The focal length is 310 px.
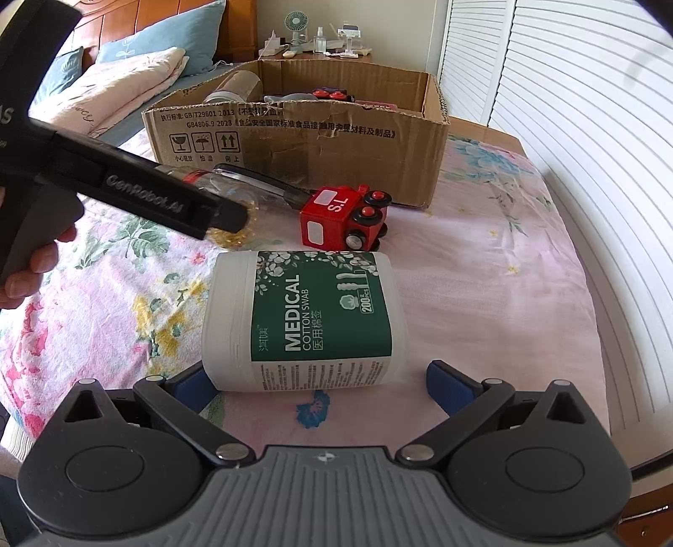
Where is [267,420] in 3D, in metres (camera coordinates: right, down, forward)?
(-0.027, 0.061, 0.135)

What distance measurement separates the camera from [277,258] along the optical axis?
0.141m

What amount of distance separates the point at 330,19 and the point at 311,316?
5.051 ft

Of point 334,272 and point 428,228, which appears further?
point 428,228

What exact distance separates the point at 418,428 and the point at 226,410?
0.298 ft

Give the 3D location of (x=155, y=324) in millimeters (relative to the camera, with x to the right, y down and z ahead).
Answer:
(-101, 21, 166)

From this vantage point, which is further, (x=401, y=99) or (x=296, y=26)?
(x=296, y=26)

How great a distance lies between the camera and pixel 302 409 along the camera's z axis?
13.9 centimetres

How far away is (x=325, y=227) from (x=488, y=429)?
5.94 inches

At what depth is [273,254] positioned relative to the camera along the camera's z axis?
0.143m

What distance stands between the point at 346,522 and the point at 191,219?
11.6 centimetres

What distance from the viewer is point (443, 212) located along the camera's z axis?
0.238m

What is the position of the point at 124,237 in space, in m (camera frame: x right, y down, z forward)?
(-0.166, -0.043, 0.218)

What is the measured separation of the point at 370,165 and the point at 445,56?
1364 mm

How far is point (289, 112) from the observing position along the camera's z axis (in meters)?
0.194

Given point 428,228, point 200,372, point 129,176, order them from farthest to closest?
point 428,228, point 200,372, point 129,176

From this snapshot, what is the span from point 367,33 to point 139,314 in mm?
1537

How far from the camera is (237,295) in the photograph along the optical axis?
0.416ft

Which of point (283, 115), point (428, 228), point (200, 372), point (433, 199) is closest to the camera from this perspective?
point (200, 372)

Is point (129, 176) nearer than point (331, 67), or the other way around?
point (129, 176)

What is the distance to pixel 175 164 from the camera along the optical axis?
24.5 centimetres

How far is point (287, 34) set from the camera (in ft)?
3.468

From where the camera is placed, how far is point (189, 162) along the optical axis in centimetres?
24.1
